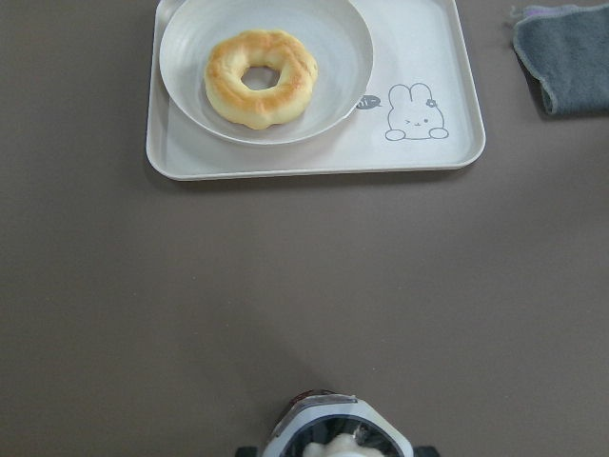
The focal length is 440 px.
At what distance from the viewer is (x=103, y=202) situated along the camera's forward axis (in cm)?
38.7

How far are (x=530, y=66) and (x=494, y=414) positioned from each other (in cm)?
33.0

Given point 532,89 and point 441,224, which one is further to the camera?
point 532,89

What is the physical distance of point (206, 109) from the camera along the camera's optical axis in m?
0.413

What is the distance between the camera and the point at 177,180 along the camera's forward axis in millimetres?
391

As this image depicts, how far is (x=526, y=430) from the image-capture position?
1.094 feet

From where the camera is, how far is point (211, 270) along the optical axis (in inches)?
14.52

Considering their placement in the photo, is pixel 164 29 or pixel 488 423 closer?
pixel 488 423

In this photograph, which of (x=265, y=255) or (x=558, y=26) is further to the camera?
(x=558, y=26)

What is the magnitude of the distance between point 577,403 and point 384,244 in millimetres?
191

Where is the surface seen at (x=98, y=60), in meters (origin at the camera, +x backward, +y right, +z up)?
(-0.436, -0.204, 0.169)

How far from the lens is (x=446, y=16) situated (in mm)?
464

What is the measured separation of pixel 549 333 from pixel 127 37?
0.477m

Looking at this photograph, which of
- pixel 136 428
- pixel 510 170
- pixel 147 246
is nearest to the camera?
pixel 136 428

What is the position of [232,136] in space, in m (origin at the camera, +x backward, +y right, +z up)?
(-0.402, -0.066, 0.086)

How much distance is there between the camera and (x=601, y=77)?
1.420 feet

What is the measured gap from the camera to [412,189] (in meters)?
0.398

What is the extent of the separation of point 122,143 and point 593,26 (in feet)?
1.599

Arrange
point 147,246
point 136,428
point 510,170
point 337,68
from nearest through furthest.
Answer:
1. point 136,428
2. point 147,246
3. point 510,170
4. point 337,68

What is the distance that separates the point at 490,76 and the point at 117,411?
450 millimetres

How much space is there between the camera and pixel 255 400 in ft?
1.103

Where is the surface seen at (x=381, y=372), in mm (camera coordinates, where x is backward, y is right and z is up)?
(-345, 59, -110)

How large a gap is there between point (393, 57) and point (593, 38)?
0.208 m
